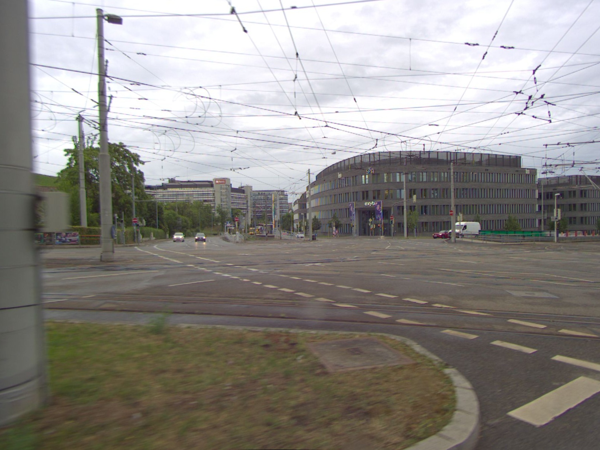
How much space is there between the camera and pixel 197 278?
10.0m

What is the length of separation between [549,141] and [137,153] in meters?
56.2

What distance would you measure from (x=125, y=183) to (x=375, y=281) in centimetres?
5809

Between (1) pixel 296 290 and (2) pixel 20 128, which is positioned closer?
(2) pixel 20 128

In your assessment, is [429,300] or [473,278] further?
[473,278]

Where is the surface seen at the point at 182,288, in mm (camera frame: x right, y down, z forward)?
(-2716, 1417, 8409)

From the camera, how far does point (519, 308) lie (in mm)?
7090

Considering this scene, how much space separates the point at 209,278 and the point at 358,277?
4275 millimetres

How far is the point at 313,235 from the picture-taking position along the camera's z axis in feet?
189

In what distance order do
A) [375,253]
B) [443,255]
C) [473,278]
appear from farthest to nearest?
[375,253], [443,255], [473,278]

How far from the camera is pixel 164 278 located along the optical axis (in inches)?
403

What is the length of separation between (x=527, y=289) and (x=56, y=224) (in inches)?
401

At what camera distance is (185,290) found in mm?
8274

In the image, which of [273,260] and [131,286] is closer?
[131,286]

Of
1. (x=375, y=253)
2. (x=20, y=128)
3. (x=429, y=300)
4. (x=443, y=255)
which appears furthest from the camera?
(x=375, y=253)

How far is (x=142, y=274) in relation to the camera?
10.8 metres

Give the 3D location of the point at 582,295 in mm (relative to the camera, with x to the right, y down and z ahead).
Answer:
(6470, 1549, 8781)

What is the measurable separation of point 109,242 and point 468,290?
1413 cm

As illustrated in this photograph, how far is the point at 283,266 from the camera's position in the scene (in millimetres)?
13565

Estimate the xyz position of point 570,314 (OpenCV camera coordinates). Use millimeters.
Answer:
(4731, 1515, 6701)

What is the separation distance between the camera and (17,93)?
97.5 inches

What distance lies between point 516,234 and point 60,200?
43.2m

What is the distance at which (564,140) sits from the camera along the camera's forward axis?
25913 mm
